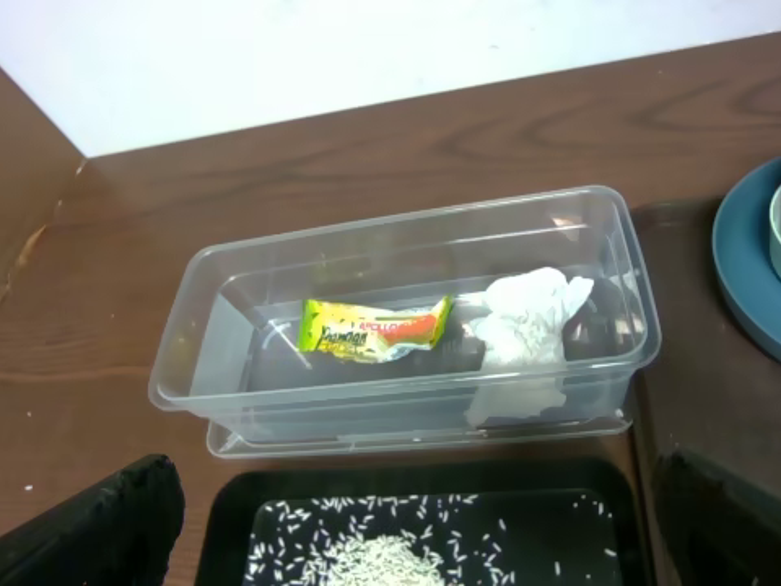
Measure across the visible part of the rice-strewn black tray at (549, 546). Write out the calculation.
Actual size ≈ 28.2 cm
Edges: (209, 521), (635, 521)
Apparent size = 635 - 209 = 426 px
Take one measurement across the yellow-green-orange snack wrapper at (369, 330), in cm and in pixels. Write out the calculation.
Actual size ≈ 11.9 cm
Edges: (299, 332), (442, 328)
Apparent size = √((442 - 299)² + (332 - 328)²) = 143 px
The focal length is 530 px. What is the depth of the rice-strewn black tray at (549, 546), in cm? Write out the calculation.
Distance from the camera = focal length × actual size / apparent size = 530 × 28.2 / 426 = 35.1 cm
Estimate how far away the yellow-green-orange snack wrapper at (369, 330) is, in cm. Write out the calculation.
Distance from the camera = focal length × actual size / apparent size = 530 × 11.9 / 143 = 44.1 cm
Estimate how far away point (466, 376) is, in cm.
30.4
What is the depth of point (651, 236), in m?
0.438
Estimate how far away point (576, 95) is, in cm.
56.1
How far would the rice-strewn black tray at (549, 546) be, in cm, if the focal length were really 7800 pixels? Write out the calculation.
Distance from the camera = focal length × actual size / apparent size = 7800 × 28.2 / 426 = 516.3 cm
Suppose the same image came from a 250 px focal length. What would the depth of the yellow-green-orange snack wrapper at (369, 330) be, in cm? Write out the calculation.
Distance from the camera = focal length × actual size / apparent size = 250 × 11.9 / 143 = 20.8 cm
